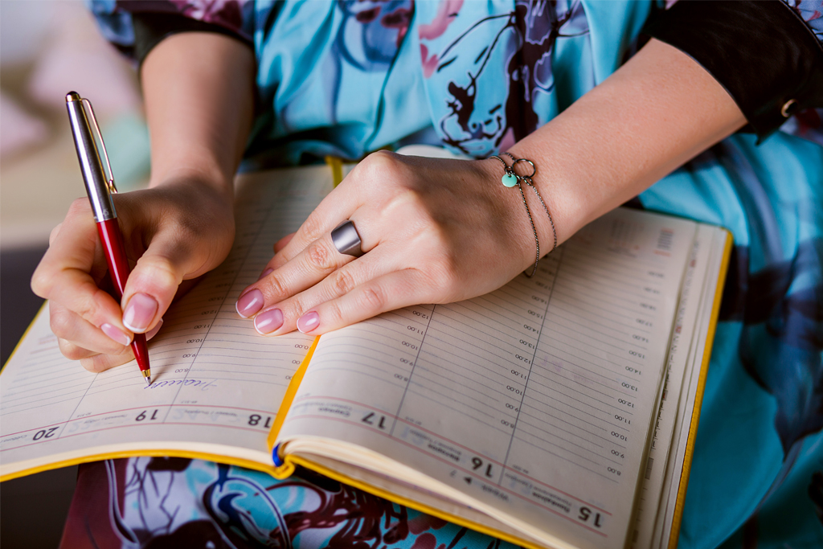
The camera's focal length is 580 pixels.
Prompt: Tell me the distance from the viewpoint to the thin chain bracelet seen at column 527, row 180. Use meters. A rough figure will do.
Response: Looks like 0.29 m.

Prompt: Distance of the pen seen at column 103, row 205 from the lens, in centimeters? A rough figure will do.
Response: I'd estimate 24 cm.

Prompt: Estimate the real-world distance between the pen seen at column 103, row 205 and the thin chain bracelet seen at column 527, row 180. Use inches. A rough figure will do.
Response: Roughly 8 in in a straight line.

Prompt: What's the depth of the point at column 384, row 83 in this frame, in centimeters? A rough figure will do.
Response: Somewhere near 37 cm.

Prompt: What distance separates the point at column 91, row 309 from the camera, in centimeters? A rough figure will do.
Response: Looks like 24 cm.

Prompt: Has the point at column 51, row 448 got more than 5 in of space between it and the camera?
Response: yes

